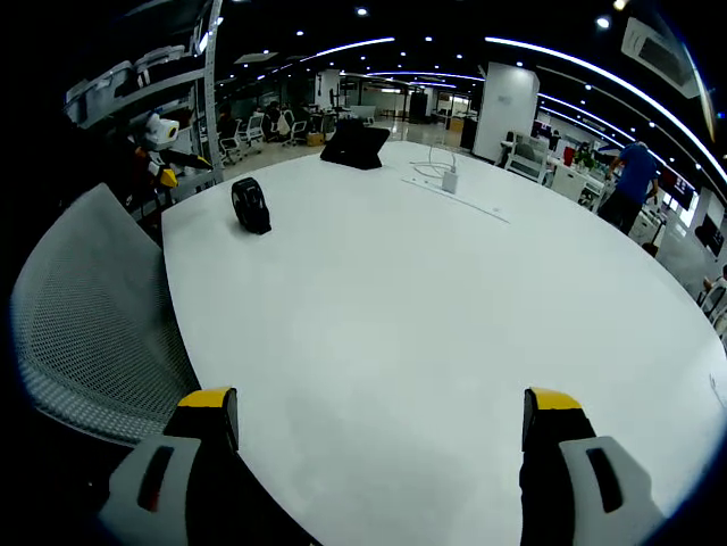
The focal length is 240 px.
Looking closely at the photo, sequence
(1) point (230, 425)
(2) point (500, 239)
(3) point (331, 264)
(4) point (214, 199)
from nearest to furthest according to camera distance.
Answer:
1. (1) point (230, 425)
2. (3) point (331, 264)
3. (2) point (500, 239)
4. (4) point (214, 199)

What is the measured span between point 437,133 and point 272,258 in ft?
20.987

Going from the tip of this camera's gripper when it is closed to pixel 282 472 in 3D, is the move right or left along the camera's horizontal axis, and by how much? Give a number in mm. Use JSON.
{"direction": "left", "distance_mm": 75}

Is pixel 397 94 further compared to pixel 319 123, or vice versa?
pixel 397 94

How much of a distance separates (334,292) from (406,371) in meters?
0.127

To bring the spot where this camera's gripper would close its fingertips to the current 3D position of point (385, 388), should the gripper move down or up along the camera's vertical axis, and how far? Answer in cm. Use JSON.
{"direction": "down", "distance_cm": 3.5}

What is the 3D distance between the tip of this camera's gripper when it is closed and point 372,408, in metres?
0.076

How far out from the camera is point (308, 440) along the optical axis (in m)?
0.159

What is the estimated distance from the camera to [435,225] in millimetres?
421

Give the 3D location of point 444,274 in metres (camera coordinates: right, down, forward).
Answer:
(0.097, -0.006, 0.318)

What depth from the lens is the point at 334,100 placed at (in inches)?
193.65

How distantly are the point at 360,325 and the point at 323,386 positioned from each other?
7.8 cm

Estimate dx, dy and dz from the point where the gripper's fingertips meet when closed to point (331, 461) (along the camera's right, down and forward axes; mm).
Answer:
(-37, 80, 22)

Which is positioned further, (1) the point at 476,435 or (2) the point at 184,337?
(2) the point at 184,337

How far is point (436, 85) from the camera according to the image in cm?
484.3

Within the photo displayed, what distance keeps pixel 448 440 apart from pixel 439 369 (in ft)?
0.235

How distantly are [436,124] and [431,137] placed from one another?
2.873ft

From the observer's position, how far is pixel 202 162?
1.345 ft

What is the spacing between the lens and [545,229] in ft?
1.513

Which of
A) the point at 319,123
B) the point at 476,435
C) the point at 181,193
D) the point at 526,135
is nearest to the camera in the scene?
the point at 476,435

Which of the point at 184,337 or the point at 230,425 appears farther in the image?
the point at 184,337

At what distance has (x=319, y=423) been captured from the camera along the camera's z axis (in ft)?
0.561

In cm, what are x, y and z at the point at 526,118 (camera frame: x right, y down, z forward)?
(351.6, -367.1, 376.4)

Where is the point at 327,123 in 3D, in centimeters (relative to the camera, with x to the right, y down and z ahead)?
(-98.4, -338.8, 440.0)

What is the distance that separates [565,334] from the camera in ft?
0.783

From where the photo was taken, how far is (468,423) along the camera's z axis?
0.171m

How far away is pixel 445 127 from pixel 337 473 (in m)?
7.007
